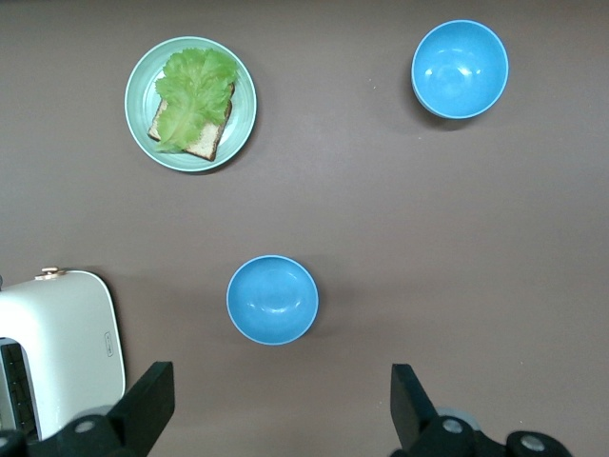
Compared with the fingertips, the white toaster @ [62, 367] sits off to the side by 0.299m left.
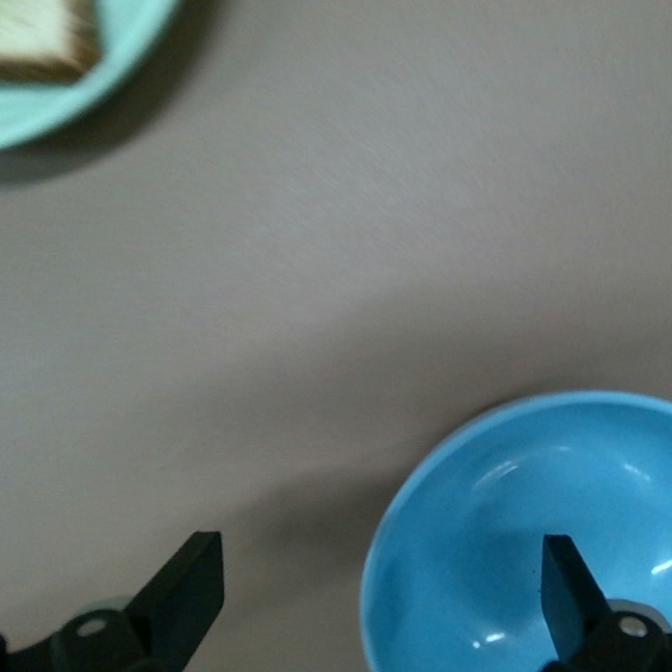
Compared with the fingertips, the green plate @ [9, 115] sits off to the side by 0.124m left.
